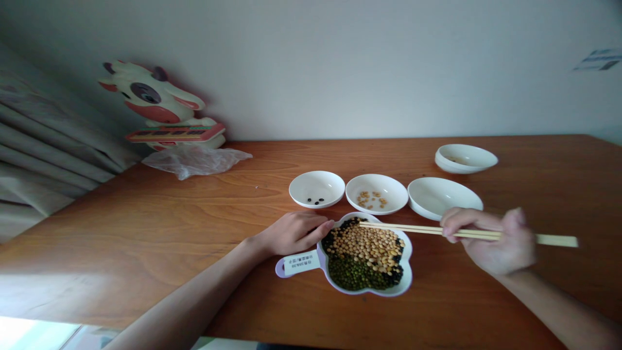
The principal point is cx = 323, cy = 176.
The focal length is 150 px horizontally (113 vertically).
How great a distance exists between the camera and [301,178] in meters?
0.334

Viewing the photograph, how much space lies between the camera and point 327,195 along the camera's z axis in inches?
13.56

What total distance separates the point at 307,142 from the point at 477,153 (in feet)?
1.644

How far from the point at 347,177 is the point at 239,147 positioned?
43.2 centimetres

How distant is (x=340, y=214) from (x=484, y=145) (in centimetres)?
51.7

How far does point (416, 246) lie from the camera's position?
27.1cm

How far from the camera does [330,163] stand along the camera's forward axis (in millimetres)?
458

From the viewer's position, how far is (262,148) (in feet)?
1.821

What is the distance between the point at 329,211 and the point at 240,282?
199 mm

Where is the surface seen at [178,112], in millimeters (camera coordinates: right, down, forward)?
(-430, -251, 448)

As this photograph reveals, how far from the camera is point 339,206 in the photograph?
1.121 ft

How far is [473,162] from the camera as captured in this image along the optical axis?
1.281ft

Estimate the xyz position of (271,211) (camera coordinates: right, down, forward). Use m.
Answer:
(-0.114, 0.105, 0.335)

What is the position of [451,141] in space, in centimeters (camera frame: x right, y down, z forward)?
(42.6, -14.9, 49.8)

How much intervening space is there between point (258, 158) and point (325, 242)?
401 millimetres

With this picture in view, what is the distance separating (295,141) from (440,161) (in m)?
0.477

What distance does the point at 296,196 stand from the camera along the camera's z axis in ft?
1.103

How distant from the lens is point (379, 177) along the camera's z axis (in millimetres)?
320
